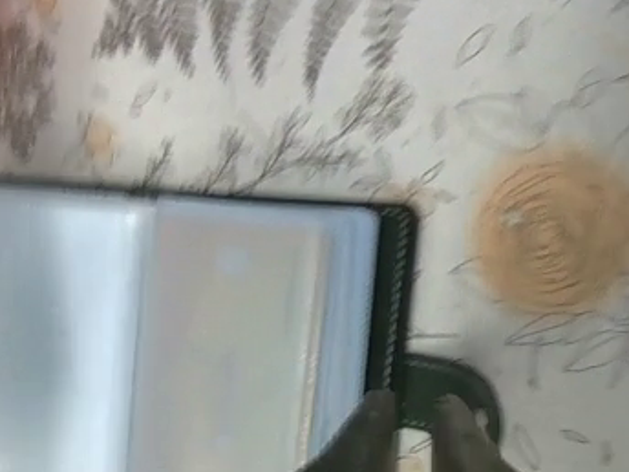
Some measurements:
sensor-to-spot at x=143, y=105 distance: 268 millimetres.
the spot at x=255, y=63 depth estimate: 251 millimetres.
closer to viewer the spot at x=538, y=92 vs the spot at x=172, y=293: The spot at x=538, y=92.
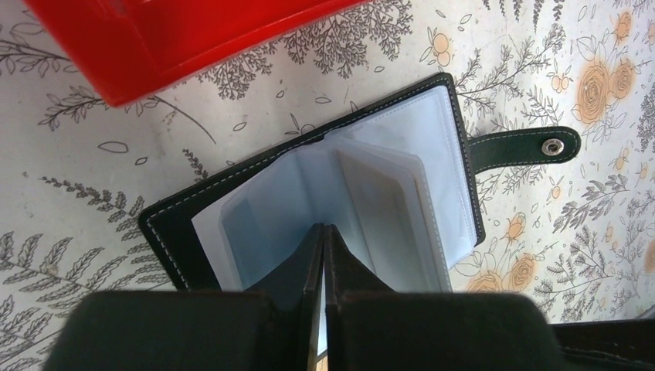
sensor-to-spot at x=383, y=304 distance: 33 millimetres.
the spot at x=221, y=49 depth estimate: 93 millimetres.
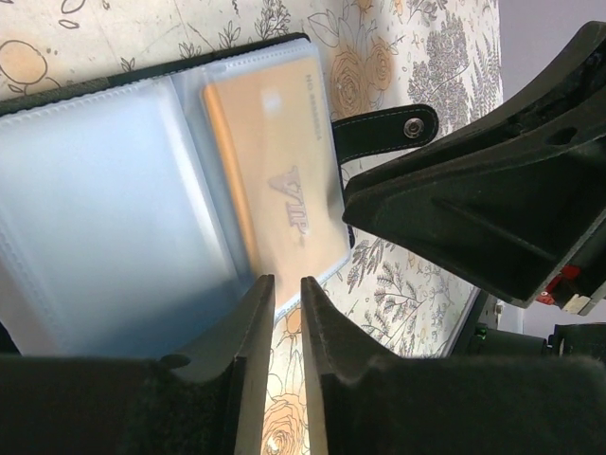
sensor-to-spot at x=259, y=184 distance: 139 millimetres.
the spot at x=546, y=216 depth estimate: 153 millimetres.
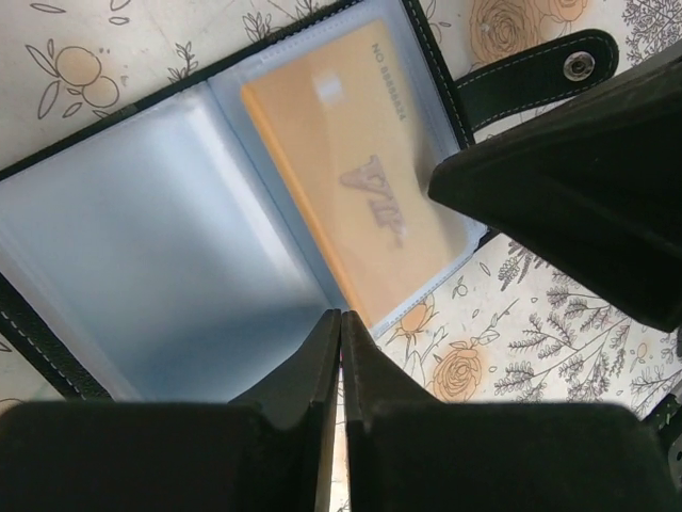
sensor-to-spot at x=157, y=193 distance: 124 millimetres.
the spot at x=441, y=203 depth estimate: 154 millimetres.
